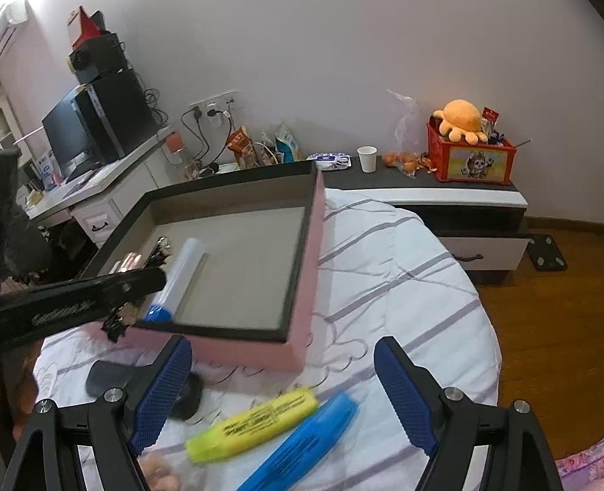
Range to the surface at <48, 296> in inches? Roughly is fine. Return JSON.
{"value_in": 3}
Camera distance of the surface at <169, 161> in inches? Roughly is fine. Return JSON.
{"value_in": 44}
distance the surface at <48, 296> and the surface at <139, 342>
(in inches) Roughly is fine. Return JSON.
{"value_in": 6}
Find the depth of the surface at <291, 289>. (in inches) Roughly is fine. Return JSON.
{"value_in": 7}
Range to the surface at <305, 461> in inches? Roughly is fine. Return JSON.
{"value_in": 5}
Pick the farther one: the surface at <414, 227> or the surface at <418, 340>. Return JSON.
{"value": "surface at <414, 227>"}
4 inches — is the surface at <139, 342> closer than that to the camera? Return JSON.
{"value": false}
